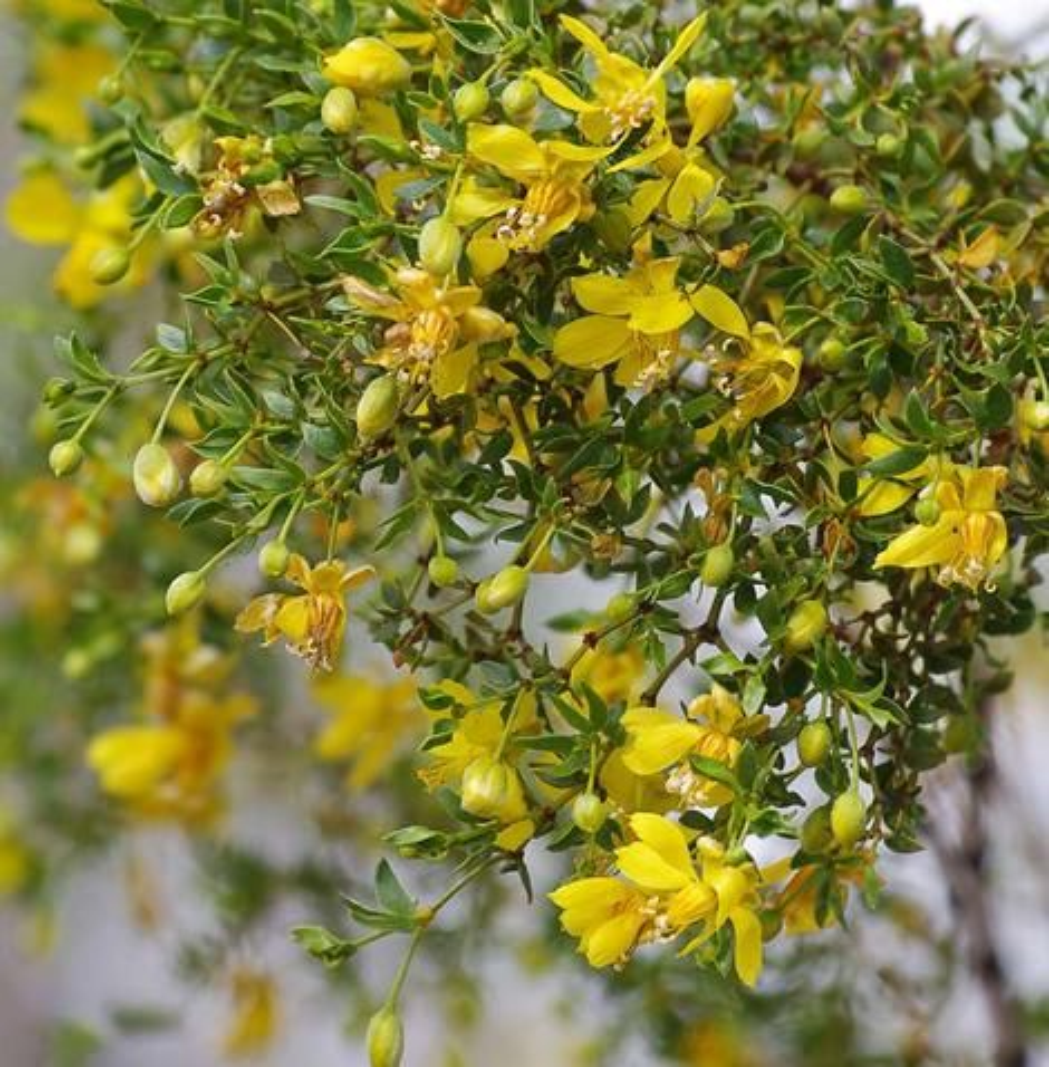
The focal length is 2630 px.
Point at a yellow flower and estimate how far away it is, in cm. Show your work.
Position in the image: (429, 329)
Opposite edges: (344, 280), (478, 356)
Span in the image = √((478 - 344)² + (356 - 280)²) = 154 px
Real span ≈ 2.0 cm
Distance from the camera = focal length · real span / span in the image = 2630 · 2.0 / 154 = 34.2 cm
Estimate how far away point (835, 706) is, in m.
0.358
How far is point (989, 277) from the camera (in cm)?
38.5
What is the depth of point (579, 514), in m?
0.374
